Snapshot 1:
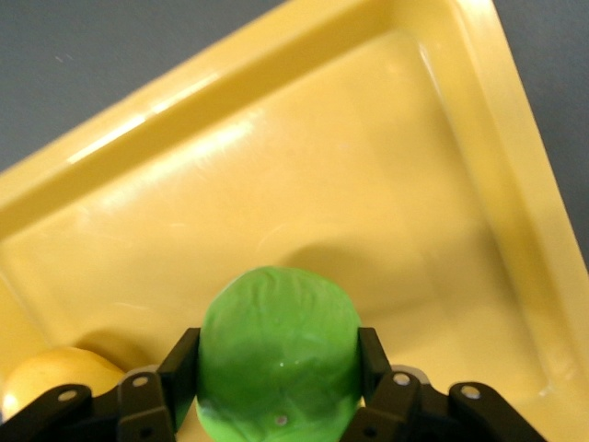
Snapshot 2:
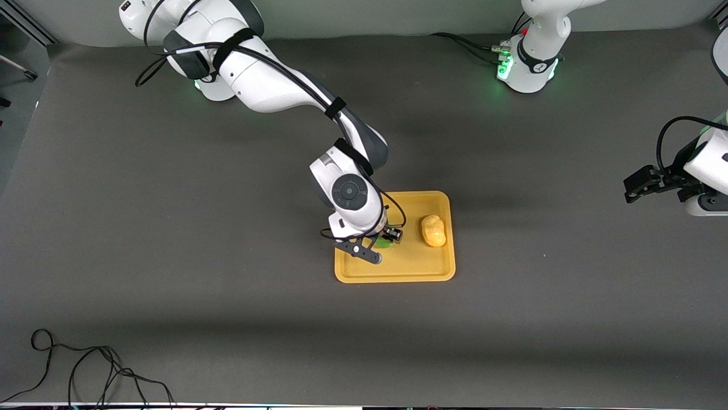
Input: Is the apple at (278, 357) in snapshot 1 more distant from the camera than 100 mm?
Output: Yes.
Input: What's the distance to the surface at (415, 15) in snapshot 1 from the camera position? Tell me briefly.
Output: About 160 mm from the camera.
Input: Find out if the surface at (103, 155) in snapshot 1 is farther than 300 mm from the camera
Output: No.
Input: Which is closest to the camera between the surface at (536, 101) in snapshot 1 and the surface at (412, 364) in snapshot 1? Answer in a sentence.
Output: Pretty sure it's the surface at (536, 101) in snapshot 1.
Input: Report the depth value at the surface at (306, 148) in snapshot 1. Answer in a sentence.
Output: It's roughly 183 mm from the lens.
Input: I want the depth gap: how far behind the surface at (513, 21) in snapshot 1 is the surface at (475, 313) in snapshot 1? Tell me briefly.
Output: Approximately 33 mm.
